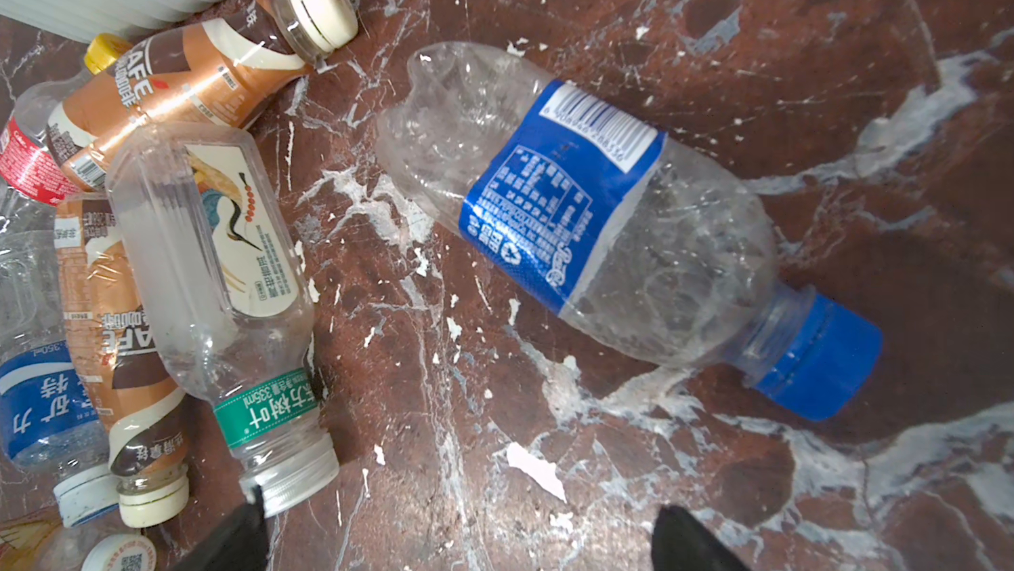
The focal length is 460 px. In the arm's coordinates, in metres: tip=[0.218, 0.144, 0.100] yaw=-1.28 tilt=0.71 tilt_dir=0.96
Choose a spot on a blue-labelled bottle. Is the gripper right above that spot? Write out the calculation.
Blue-labelled bottle: pixel (621, 225)
Where the gripper would land: (561, 422)
Error right in the image ≈ 0.028 m
Error up in the image ≈ 0.065 m
Image right, in the arm's axes = (cos(yaw), sin(yaw)) = (cos(-1.28), sin(-1.28)) = (0.287, -0.958)
Image up, in the arm's axes = (-sin(yaw), cos(yaw)) = (0.958, 0.287)
Move = error right × image right + error up × image up = 0.028 × (0.287, -0.958) + 0.065 × (0.958, 0.287) = (0.070, -0.008) m
Target = tip + move = (0.218, 0.144) + (0.070, -0.008) = (0.288, 0.136) m
Distance to move = √(0.070² + (-0.008)²) = 0.070 m
Lined up (within 0.02 m)? 0.070 ≥ 0.02, so no
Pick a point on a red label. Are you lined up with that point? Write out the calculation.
Red label: pixel (25, 166)
Where the gripper would land: (561, 422)
Error right in the image ≈ -0.289 m
Error up in the image ≈ 0.116 m
Image right, in the arm's axes = (cos(yaw), sin(yaw)) = (cos(-1.28), sin(-1.28)) = (0.287, -0.958)
Image up, in the arm's axes = (-sin(yaw), cos(yaw)) = (0.958, 0.287)
Move = error right × image right + error up × image up = -0.289 × (0.287, -0.958) + 0.116 × (0.958, 0.287) = (0.028, 0.310) m
Target = tip + move = (0.218, 0.144) + (0.028, 0.310) = (0.246, 0.454) m
Distance to move = √(0.028² + 0.310²) = 0.311 m
Lined up (within 0.02 m)? 0.311 ≥ 0.02, so no
